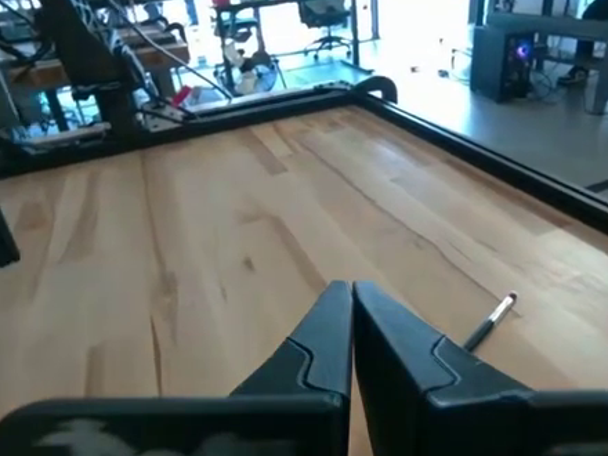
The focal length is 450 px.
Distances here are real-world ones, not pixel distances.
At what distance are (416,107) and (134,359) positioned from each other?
3.528 meters

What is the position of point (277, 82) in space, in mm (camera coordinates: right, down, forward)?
(-245, -1343, 4143)

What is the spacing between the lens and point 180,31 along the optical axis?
1.748 metres

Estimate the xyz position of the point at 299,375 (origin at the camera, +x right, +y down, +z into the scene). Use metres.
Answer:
(-0.001, 0.021, 0.063)

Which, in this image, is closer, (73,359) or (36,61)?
(73,359)

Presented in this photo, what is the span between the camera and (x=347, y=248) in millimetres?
384

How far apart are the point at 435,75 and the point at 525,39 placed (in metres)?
1.102

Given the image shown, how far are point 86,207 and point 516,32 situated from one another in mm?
3526

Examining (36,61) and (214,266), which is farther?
(36,61)

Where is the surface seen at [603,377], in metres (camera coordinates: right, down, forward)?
(0.159, 0.080, 0.232)

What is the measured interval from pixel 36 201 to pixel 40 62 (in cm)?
126.6

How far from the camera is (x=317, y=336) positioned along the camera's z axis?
7.5cm

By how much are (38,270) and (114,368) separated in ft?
0.558

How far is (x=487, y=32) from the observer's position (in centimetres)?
334.3

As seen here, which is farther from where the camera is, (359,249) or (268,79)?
(268,79)

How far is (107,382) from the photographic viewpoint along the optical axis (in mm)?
286

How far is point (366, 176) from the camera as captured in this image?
503mm

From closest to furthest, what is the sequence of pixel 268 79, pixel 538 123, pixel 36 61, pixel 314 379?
pixel 314 379
pixel 36 61
pixel 538 123
pixel 268 79

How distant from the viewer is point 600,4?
2964 millimetres

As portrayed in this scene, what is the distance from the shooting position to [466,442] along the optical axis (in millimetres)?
47

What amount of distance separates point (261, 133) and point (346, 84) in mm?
196

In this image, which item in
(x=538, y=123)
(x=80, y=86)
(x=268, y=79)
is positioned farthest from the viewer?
(x=268, y=79)

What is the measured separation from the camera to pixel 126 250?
1.375 feet
